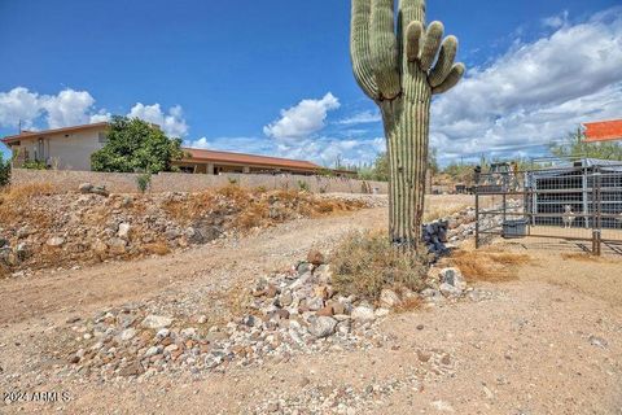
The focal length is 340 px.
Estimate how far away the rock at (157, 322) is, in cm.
402.3
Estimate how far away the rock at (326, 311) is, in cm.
391.4
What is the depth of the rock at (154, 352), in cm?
337.7
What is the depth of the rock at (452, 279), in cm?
455.9
